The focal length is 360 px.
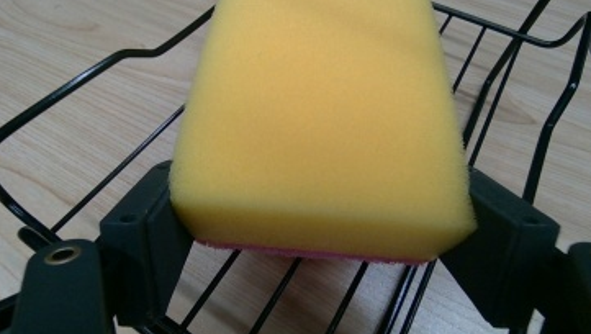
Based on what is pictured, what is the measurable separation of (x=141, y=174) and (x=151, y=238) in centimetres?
10.7

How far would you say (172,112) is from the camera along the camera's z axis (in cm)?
18.4

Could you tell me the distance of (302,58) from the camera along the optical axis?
0.289ft

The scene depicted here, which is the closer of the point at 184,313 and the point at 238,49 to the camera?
the point at 238,49

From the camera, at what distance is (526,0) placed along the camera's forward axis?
0.851 feet

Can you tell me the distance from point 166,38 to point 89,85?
55 millimetres

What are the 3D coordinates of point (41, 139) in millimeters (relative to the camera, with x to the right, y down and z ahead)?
(-126, -13, 170)

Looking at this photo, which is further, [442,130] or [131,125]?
[131,125]

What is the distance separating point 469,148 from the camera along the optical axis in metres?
0.180

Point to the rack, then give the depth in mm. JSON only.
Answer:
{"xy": [58, 95], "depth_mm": 108}

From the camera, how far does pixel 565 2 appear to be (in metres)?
0.261

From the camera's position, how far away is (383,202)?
2.85 inches

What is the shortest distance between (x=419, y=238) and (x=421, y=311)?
0.247 feet

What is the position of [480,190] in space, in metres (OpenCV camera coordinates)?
(0.040, 0.005, 0.078)

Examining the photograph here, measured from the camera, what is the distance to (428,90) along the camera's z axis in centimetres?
8.6

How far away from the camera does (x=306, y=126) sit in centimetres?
7.9

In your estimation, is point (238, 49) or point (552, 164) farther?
point (552, 164)

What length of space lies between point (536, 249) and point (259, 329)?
0.089 metres

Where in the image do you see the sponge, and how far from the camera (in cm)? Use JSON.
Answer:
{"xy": [320, 110], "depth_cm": 8.1}
